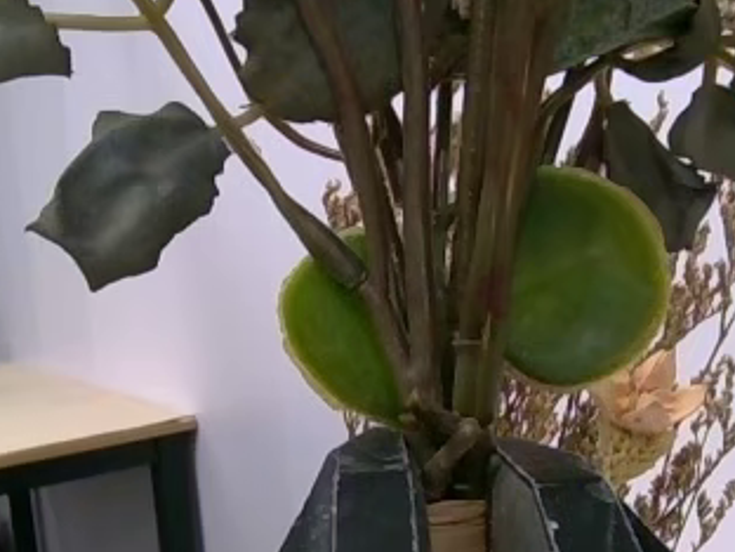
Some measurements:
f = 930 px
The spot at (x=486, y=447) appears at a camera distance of 10.5 cm.
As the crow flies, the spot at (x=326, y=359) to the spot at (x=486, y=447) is 2.4 cm.
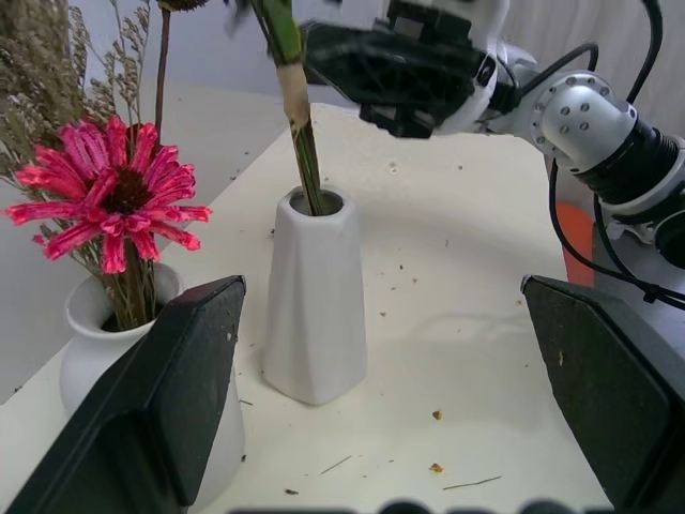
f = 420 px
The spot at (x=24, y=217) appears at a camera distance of 13.1 cm.
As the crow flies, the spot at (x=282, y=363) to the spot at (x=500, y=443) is 15.2 cm.
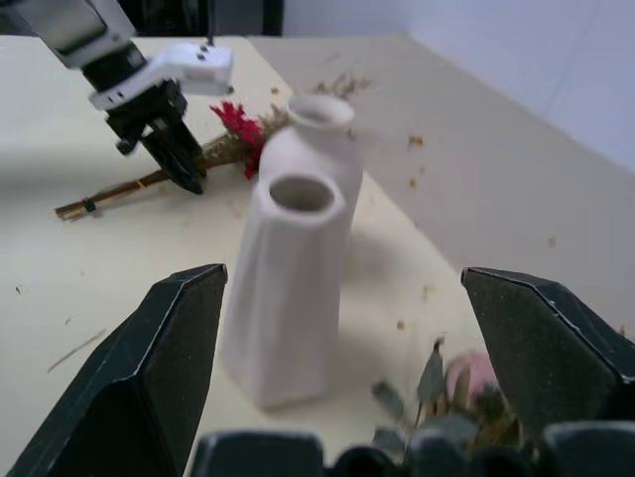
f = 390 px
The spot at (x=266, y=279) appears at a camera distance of 18.9 cm.
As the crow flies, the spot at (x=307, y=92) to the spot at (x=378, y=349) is 44.0 cm.
